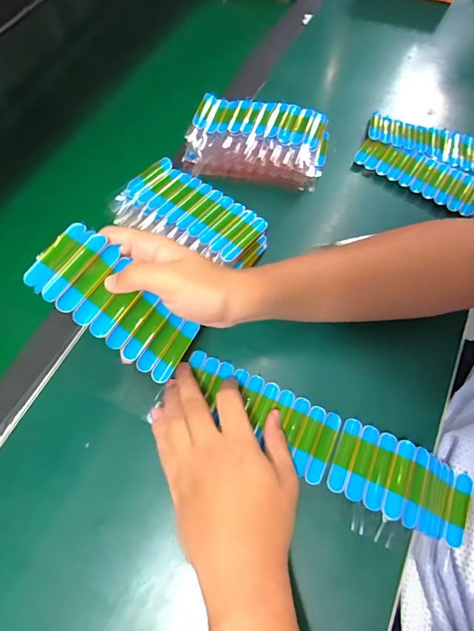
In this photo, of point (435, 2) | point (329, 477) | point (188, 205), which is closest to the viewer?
point (329, 477)

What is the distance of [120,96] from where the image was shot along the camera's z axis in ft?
2.292

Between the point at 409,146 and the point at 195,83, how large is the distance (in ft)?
1.447

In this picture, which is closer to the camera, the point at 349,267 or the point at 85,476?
the point at 349,267

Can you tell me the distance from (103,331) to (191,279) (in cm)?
8.1

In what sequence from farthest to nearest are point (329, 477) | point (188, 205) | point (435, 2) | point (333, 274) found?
point (435, 2)
point (188, 205)
point (329, 477)
point (333, 274)

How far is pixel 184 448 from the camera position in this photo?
308 mm

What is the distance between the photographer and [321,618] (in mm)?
315

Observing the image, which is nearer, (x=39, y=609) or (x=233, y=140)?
(x=39, y=609)

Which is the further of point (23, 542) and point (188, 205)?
point (188, 205)

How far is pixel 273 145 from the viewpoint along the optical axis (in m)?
0.420

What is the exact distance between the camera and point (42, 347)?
0.388 meters

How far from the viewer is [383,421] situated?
35.6 centimetres

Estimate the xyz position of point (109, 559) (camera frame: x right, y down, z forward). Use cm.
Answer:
(-10.2, 19.3, 32.8)

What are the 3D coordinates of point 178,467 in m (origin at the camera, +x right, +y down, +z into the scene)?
(-0.044, 0.114, 0.302)

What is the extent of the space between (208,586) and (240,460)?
0.257 feet

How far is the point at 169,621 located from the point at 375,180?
1.598ft

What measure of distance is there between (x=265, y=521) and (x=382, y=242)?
24.1 centimetres

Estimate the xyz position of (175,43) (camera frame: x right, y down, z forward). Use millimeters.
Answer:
(-112, -501, 648)

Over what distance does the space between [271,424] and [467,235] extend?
23.8cm

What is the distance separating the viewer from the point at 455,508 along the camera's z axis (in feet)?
1.199

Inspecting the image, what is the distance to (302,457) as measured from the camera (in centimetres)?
34.8

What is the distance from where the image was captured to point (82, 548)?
32.8 centimetres
